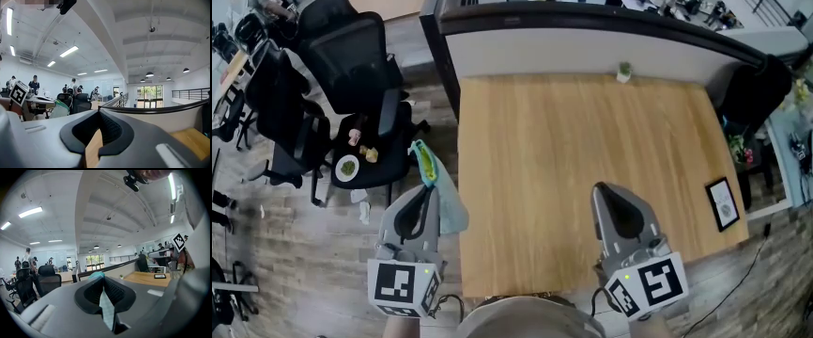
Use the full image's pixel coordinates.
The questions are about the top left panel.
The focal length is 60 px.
Along the camera's viewing axis, the pouch near column 59, row 109 is 0.2 m out.
Of the spot at pixel column 115, row 33 and the spot at pixel column 151, row 66, the lower depth value goes to the spot at pixel column 115, row 33.
From the camera's viewpoint, the farther of the spot at pixel column 89, row 84 and the spot at pixel column 83, row 40 is the spot at pixel column 89, row 84.
As for the spot at pixel column 92, row 65 and the spot at pixel column 121, row 67, the farther away is the spot at pixel column 92, row 65.
Seen from the camera, the spot at pixel column 138, row 88 lies at a depth of 6.6 m.
A straight line from the spot at pixel column 83, row 40 to the pouch near column 59, row 109 would be 3.4 m long.
